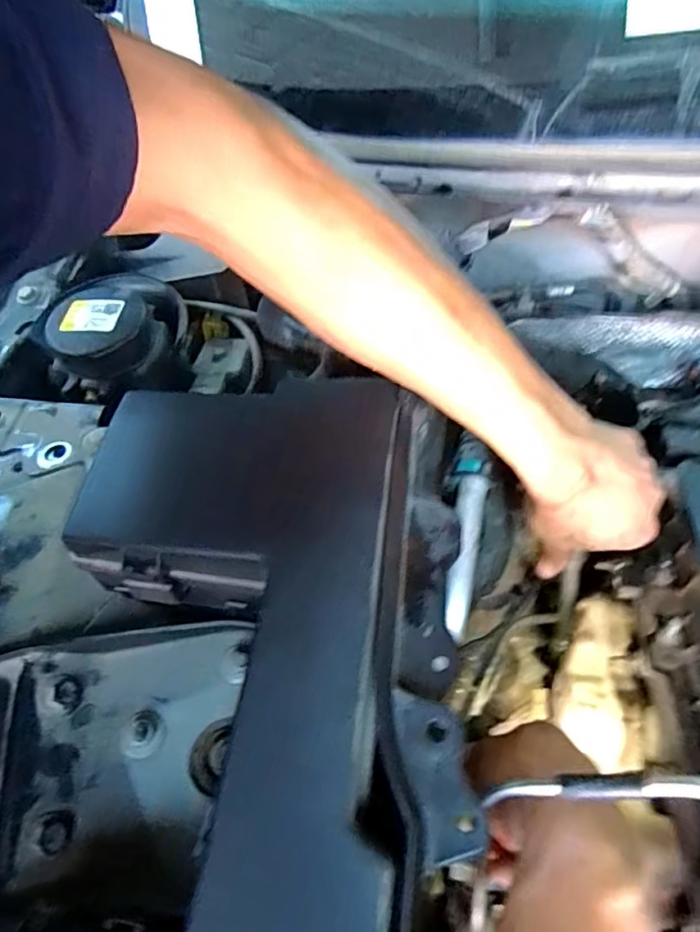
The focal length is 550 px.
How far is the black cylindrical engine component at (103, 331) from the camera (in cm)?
45.0
